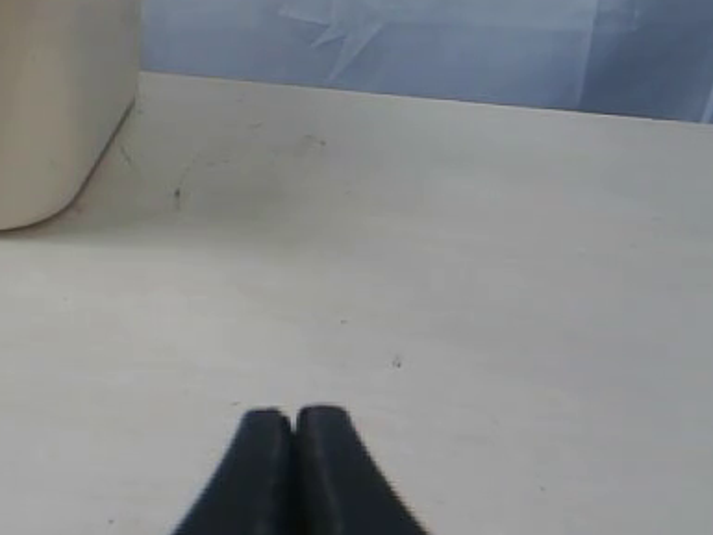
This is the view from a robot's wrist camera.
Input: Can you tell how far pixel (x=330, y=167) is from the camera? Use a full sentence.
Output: The z-distance from the camera to pixel (x=330, y=167) is 0.579 m.
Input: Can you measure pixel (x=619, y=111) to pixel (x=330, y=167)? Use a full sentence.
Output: The direct distance between pixel (x=619, y=111) and pixel (x=330, y=167) works out to 0.345 m.
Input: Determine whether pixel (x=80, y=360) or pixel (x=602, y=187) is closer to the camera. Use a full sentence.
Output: Between pixel (x=80, y=360) and pixel (x=602, y=187), the one more in the foreground is pixel (x=80, y=360).
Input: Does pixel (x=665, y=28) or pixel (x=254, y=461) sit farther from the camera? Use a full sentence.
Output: Checking pixel (x=665, y=28) against pixel (x=254, y=461), the farther from the camera turns out to be pixel (x=665, y=28).
